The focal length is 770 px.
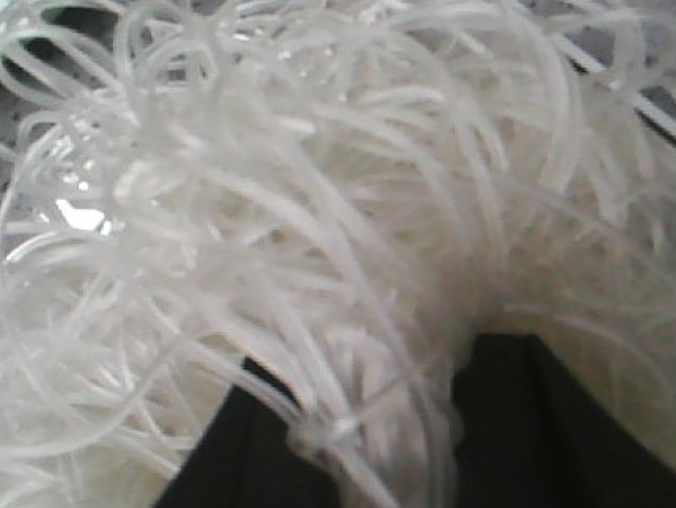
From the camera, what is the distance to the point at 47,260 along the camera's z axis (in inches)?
5.65

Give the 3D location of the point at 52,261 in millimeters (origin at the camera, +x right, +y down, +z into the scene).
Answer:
(-51, 1, 143)

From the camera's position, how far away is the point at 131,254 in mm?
129

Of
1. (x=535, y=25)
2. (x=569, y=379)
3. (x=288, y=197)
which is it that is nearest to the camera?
(x=569, y=379)

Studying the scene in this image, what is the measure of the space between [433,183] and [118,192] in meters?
0.054

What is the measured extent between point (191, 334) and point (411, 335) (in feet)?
0.109

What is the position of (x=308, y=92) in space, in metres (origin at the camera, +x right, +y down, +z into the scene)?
(-0.005, -0.026, 0.124)

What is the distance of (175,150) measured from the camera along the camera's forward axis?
0.126 m

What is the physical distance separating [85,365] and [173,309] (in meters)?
0.023

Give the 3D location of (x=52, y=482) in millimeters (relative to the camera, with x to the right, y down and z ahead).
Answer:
(-46, 37, 133)

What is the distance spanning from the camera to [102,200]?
136 millimetres

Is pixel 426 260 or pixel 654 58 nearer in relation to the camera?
pixel 426 260

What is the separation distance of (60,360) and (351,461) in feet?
0.217

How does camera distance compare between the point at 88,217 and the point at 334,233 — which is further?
the point at 88,217

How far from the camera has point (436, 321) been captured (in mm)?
110

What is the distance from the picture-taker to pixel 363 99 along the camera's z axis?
4.89 inches

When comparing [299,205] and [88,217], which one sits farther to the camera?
[88,217]

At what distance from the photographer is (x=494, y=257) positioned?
12.1cm

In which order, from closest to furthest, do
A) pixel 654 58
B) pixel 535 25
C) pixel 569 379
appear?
pixel 569 379
pixel 535 25
pixel 654 58

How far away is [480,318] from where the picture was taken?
0.120 m

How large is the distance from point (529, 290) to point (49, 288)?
85mm

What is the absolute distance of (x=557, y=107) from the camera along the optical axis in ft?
0.446

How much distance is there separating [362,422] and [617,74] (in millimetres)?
130
